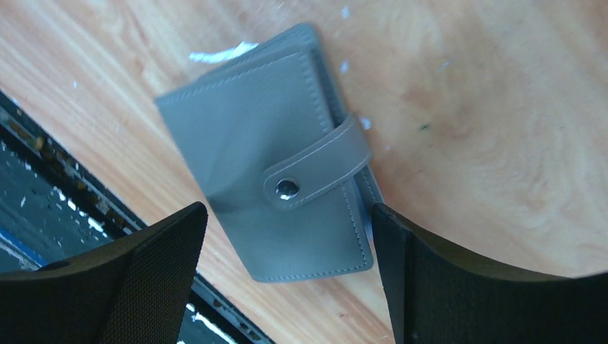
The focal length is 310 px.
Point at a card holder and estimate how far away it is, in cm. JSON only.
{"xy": [236, 143], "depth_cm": 13.0}
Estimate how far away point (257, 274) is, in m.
0.16
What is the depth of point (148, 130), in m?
0.16
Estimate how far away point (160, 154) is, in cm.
16.5
